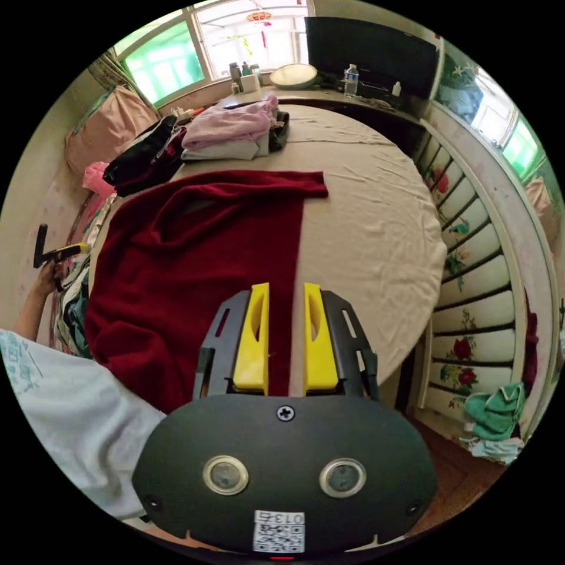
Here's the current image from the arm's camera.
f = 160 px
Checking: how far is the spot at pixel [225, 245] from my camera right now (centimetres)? 27.6
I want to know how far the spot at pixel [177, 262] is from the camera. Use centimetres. 27.6
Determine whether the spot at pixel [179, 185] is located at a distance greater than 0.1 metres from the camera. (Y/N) Y
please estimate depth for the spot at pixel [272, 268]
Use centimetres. 25.7
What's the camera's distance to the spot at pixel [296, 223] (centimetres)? 28.1
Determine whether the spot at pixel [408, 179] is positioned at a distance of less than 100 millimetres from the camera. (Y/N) N
